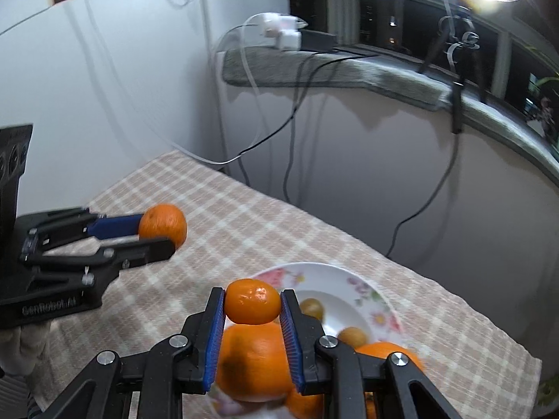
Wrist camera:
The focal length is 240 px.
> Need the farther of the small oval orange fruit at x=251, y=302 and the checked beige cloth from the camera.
The checked beige cloth
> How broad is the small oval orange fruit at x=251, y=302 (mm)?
27 mm
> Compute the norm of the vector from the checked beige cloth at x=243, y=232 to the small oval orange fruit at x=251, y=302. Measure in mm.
206 mm
